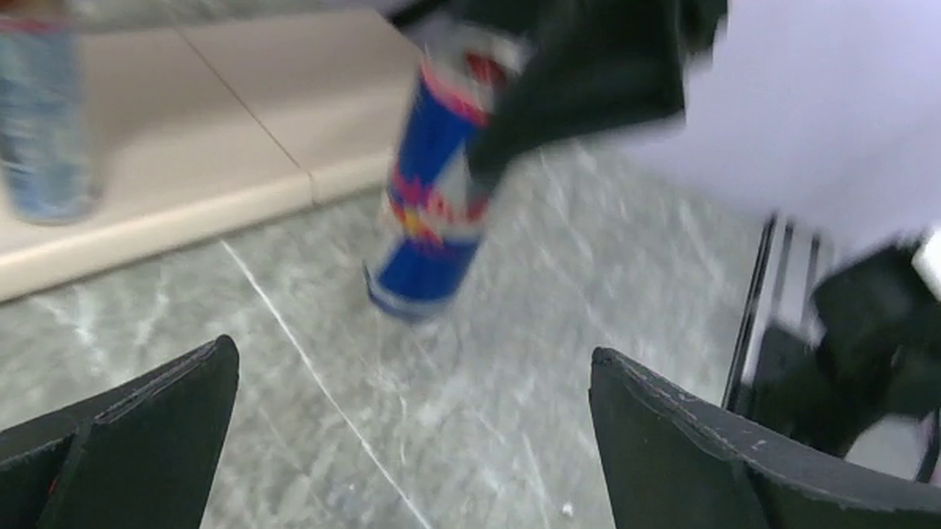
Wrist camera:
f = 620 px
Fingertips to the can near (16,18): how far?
Approx. 0.289 m
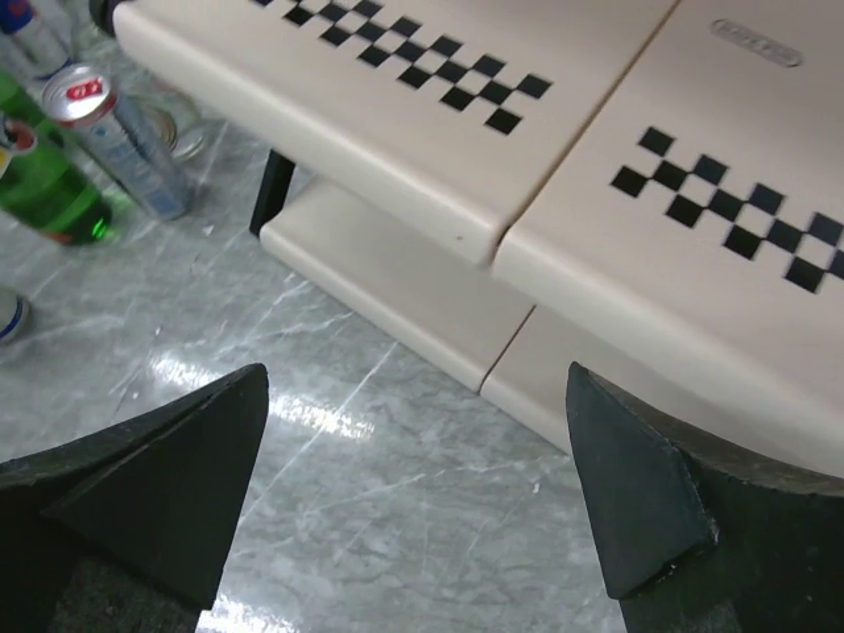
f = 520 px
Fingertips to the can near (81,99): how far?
Approx. 0.374 m
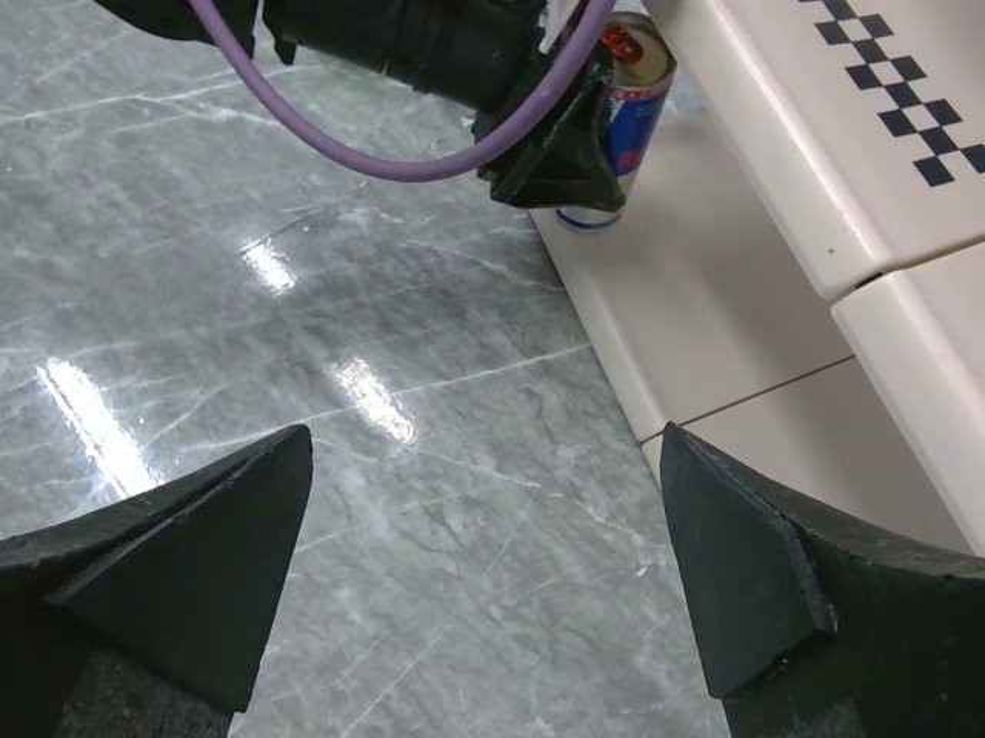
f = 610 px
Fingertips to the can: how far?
Approx. 0.242 m
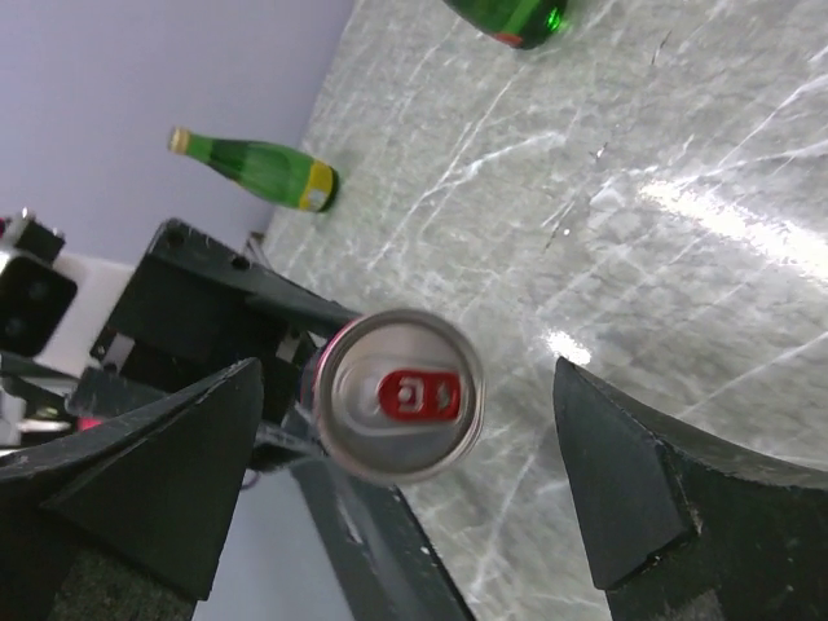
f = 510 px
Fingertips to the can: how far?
Approx. 0.003 m
